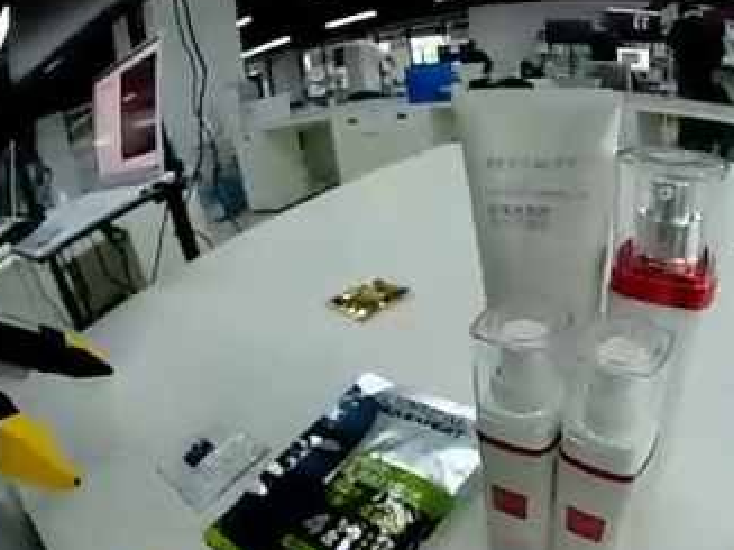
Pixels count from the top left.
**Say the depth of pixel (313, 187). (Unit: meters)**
3.869

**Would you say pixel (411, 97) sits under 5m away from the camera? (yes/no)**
yes

